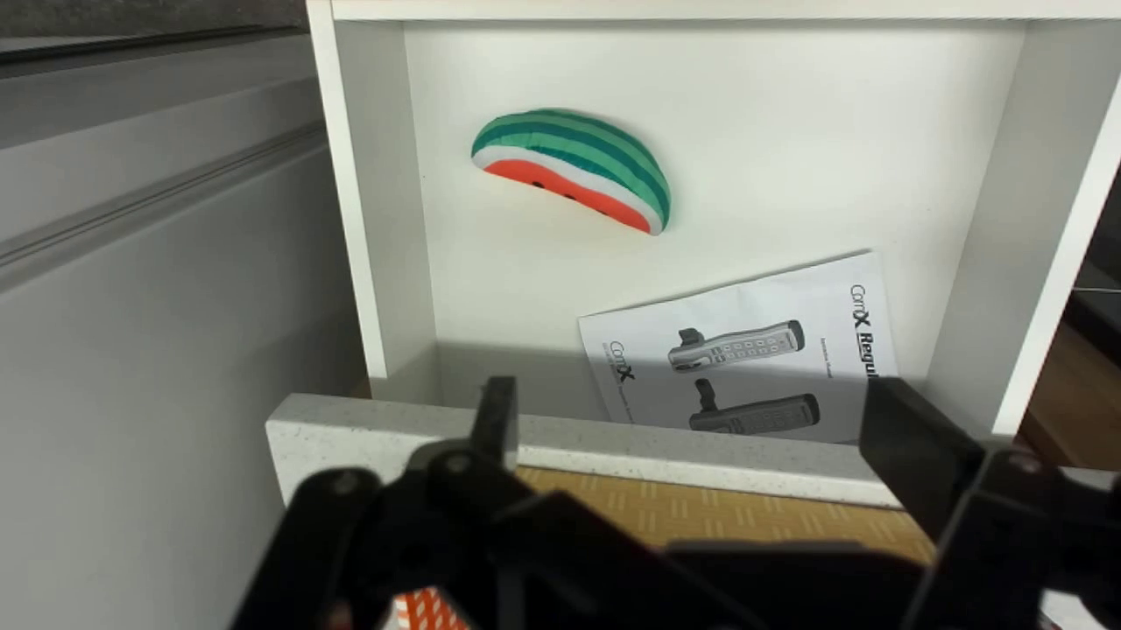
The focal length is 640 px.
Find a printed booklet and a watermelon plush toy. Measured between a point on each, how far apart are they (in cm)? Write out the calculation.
Printed booklet: pixel (743, 349), depth ≈ 46.6 cm
Watermelon plush toy: pixel (574, 166), depth ≈ 40.0 cm
Gap across the image ≈ 17.1 cm
Depth gap = 46.6 - 40.0 = 6.6 cm
Straight-line distance = √(gap across the image² + depth gap²) = √(17.1² + 6.6²) = 18.3 cm
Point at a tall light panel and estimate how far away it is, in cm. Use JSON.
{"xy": [158, 393], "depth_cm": 40.0}
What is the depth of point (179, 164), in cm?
40.4
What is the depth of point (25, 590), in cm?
32.3
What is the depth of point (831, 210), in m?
0.41
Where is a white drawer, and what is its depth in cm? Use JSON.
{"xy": [789, 130], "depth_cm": 39.6}
